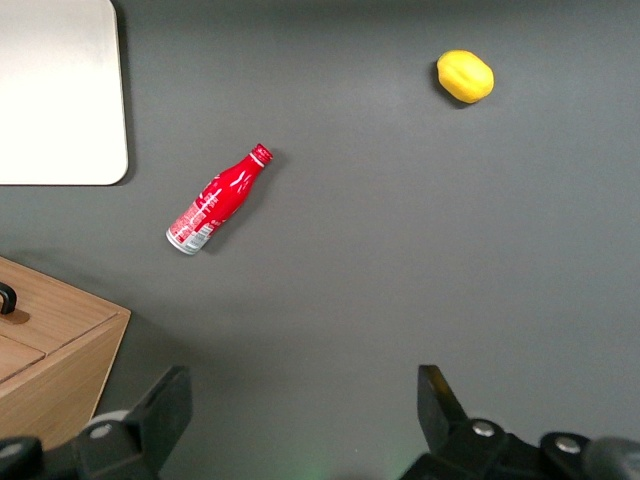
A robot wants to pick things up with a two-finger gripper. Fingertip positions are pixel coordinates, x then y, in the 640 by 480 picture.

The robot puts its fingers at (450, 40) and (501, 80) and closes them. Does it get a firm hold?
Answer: No

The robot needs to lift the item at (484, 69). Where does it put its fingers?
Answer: [[441, 104], [483, 52]]

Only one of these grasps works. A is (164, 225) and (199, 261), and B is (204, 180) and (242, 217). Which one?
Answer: B

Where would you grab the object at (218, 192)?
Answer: [[205, 180], [242, 215]]

